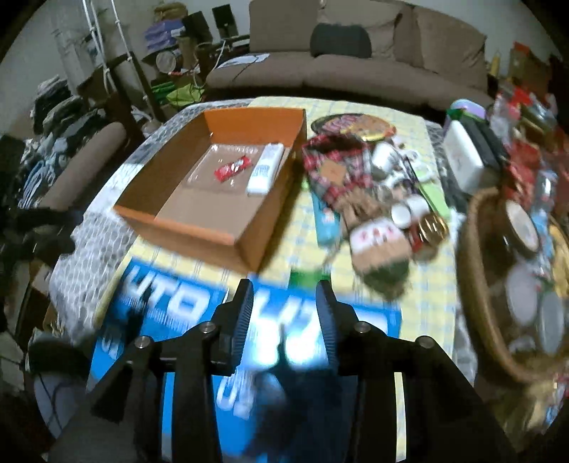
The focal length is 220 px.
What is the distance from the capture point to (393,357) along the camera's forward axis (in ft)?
0.215

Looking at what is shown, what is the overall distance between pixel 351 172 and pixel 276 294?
0.210 metres

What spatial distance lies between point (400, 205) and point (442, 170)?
21.7 centimetres

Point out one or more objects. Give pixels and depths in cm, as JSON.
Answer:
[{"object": "orange box", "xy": [249, 121], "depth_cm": 41.6}, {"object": "cluttered counter", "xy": [420, 285], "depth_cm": 25.0}, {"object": "brown sofa", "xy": [373, 53], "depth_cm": 95.1}, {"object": "blue printed sheet", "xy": [171, 306], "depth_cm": 21.3}, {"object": "red wrapper", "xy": [233, 169], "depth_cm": 41.0}]

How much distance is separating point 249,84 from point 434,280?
1211 millimetres

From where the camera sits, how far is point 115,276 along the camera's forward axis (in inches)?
12.19

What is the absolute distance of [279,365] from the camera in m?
0.172

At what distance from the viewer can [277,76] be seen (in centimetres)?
94.2

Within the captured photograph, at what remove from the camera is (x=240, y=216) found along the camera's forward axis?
1.144 ft

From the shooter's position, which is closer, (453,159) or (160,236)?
(160,236)

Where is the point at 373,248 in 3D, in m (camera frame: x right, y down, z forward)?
(0.108, 0.022, 0.250)

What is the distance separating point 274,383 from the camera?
162 millimetres

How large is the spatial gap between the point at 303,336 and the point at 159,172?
0.370m

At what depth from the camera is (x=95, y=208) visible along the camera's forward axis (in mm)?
437

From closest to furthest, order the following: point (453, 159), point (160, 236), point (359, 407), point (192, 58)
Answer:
point (359, 407) < point (160, 236) < point (453, 159) < point (192, 58)

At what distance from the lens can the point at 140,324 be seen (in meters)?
0.201

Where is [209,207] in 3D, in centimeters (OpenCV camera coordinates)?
(-12.9, -4.1, 36.9)

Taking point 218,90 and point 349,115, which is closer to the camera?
point 349,115
